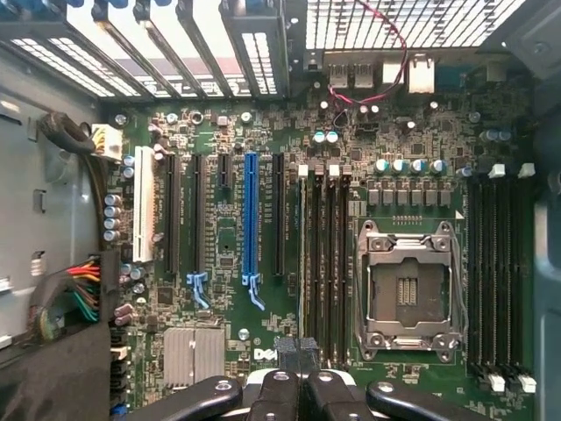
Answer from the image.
Prompt: Could you figure out which of the surface at (42,322) and the surface at (296,70) is farther away?
Response: surface at (296,70)

Prompt: the camera and the empty processor socket at pixel (408,295) less than 12 cm apart? Return a boolean.
Response: false

Prompt: Which of the surface at (365,326) or the surface at (206,33) is the shorter distance from the camera?
Response: surface at (206,33)

Prompt: Please report the distance between the lens and the surface at (100,372). Measure in cm.
Response: 23.1

Prompt: Depth reading at the surface at (84,143), in cm?
Response: 22.5

Prompt: Guess how far the surface at (323,388) is from the lens. Measure in cm.
Response: 10.3

Prompt: How far would I have to move to get from the empty processor socket at pixel (408,295) to the surface at (206,33) in a straight line, in cm?
Response: 21.6

